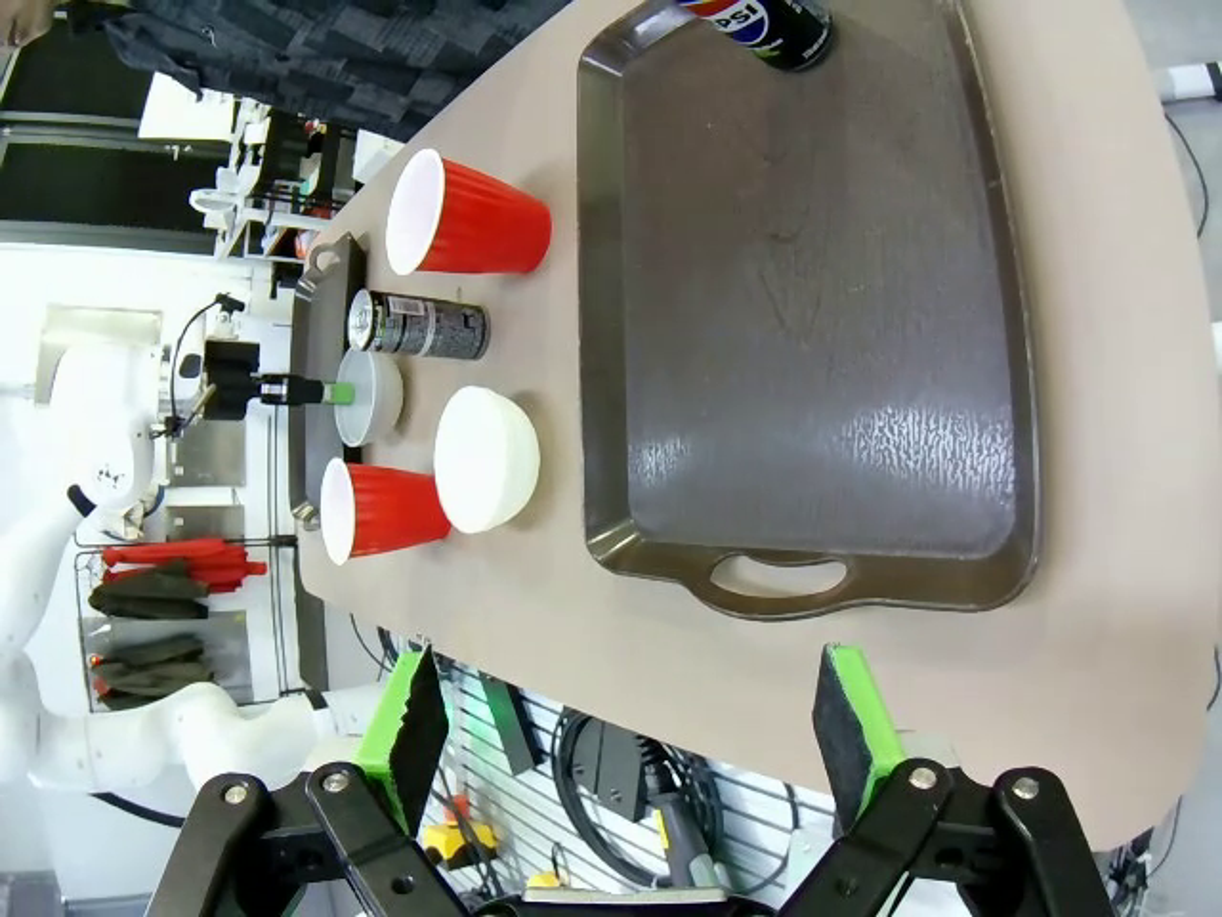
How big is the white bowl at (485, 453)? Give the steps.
Actual size ≈ 10.5 cm
Edge pixels: (486, 388), (486, 530)
Size in pixels = 530 − 388 = 142 px
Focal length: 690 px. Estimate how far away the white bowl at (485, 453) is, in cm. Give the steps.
Distance from the camera = focal length × actual size / size in pixels = 690 × 10.5 / 142 = 51.0 cm
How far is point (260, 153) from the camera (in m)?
2.36
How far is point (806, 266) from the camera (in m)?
0.35
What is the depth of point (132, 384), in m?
0.58
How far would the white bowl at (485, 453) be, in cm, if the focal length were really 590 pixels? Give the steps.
Distance from the camera = focal length × actual size / size in pixels = 590 × 10.5 / 142 = 43.6 cm
